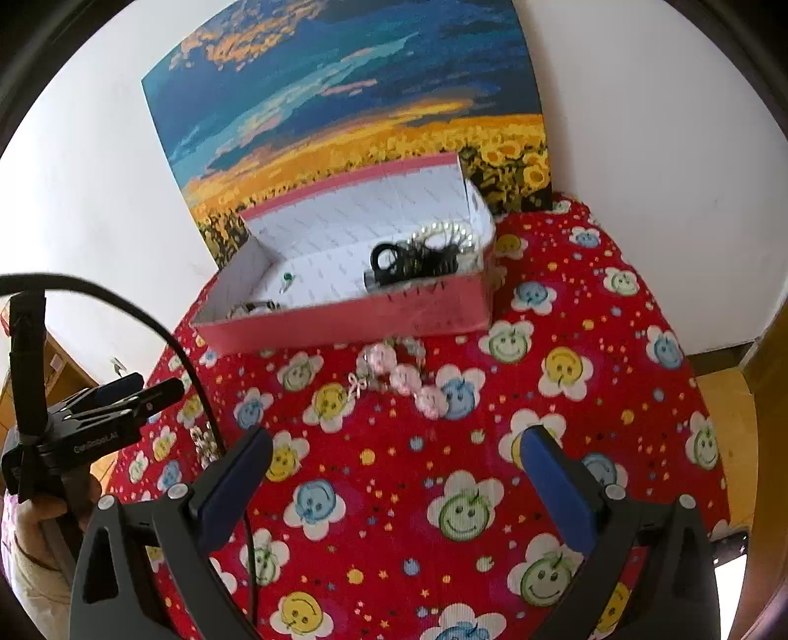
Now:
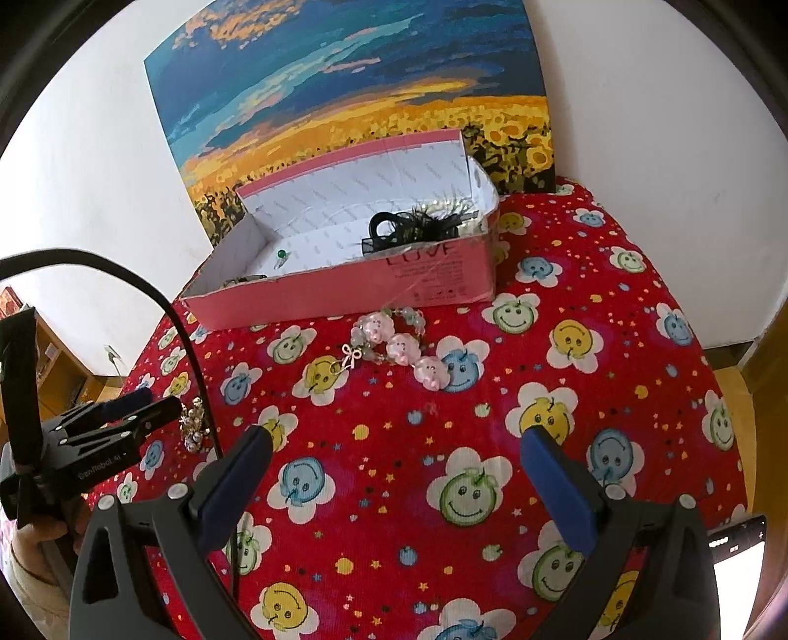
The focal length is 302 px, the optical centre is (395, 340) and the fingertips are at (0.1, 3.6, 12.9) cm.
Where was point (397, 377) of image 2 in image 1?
[400, 406]
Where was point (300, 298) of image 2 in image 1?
[306, 327]
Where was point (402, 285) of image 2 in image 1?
[403, 316]
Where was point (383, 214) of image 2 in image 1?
[384, 245]
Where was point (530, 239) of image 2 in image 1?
[527, 262]
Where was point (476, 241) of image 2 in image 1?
[473, 277]
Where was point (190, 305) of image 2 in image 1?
[199, 330]
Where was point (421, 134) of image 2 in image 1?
[420, 159]
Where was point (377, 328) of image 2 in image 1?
[381, 359]
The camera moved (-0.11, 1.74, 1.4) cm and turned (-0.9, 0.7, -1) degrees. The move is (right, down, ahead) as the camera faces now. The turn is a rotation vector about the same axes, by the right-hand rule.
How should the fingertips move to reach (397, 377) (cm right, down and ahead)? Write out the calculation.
Match in image 1: (400, 406)
Lens distortion: small
Corrected for the turn = (400, 406) rotated by (0.9, -0.7, 1) degrees = (395, 401)
Shift in y = 401 - 377 = 24 px
Pixels from centre = 401 - 340 = 61 px
Depth = (focal length * move down - pixels from centre * move ahead) / shift = (302 * 1.74 - 61 * 1.4) / 24 = (525.48 - 85.4) / 24 = 440.08 / 24 = 18.3 cm
Right of the camera = (x - centre x) * depth / focal length = (397 - 395) * 18.3 / 302 = 0.1 cm
Down from the camera = (y - centre y) * depth / focal length = (377 - 340) * 18.3 / 302 = 2.2 cm
Offset = (right, down, depth) - fingertips = (0.1, 2.2, 18.3) - (0.1, 3.6, 12.9) = (0.0, -1.4, 5.4) cm
Between the fingers? no
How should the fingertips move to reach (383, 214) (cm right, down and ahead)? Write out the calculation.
Match in image 1: (384, 245)
Lens distortion: too large to triangulate
Estimated depth: about 22.7 cm
Right of the camera: about -1.0 cm
Down from the camera: about -10.1 cm
Offset = (right, down, depth) - fingertips = (-1.0, -10.1, 22.7) - (0.1, 3.6, 12.9) = (-1.1, -13.7, 9.8) cm
Between the fingers? no
